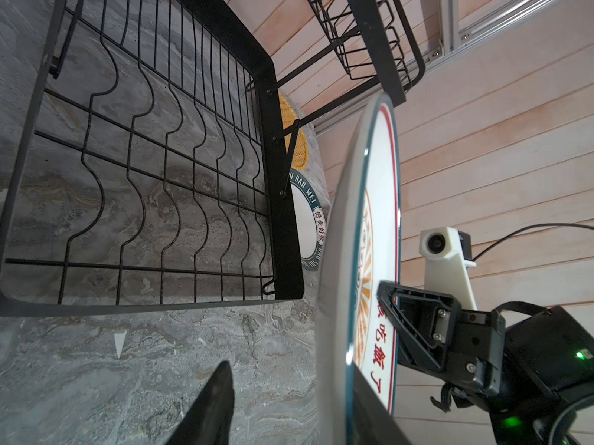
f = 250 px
point (545, 347) distance from viewpoint ... 241 millimeters.
3D distance between point (478, 129) and point (560, 303) ... 383 millimeters.
point (484, 164) or point (560, 303) farther away ... Point (484, 164).
measured distance point (545, 347) to point (114, 320) ... 390 millimeters.
